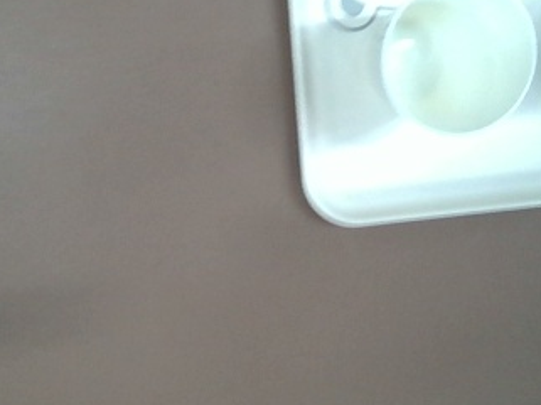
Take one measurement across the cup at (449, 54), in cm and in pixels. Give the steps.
Physical size ≈ 8.8 cm
Endpoints: (381, 54), (535, 54)
Size in pixels = 535 − 381 = 154 px
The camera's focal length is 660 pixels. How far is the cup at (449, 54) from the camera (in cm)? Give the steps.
Depth = focal length × physical size / size in pixels = 660 × 8.8 / 154 = 37.7 cm
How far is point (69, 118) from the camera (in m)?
0.392
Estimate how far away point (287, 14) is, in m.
0.388
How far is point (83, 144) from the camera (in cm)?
39.5
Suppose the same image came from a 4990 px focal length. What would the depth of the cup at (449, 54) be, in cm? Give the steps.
Depth = focal length × physical size / size in pixels = 4990 × 8.8 / 154 = 285.1 cm
